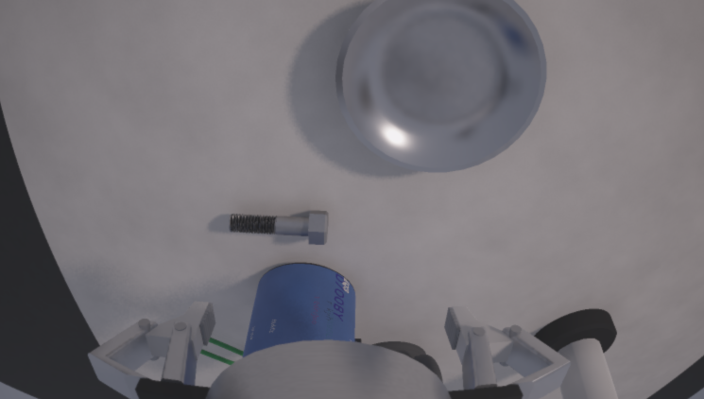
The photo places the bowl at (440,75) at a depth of 184 millimeters.
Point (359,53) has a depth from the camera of 172 millimeters.
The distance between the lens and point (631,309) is 320 millimeters.
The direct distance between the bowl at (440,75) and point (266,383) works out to 157 millimeters.
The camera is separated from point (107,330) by 364 millimeters.
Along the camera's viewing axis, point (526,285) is 291 millimeters out.
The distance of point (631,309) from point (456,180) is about 262 millimeters.
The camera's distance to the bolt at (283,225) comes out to 236 millimeters.
